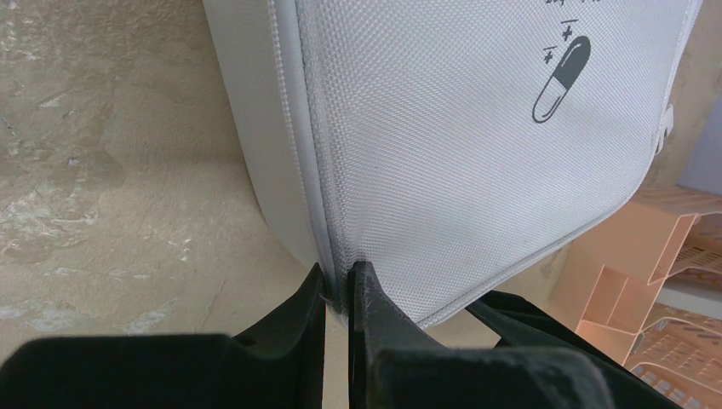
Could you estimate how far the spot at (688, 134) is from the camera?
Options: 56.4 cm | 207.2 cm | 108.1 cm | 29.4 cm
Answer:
56.4 cm
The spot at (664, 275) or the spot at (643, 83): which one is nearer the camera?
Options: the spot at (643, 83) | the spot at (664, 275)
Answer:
the spot at (643, 83)
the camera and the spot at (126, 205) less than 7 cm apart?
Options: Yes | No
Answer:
No
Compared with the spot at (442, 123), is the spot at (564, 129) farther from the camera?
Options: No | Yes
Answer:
Yes
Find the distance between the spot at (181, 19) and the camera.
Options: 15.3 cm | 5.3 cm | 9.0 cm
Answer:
15.3 cm
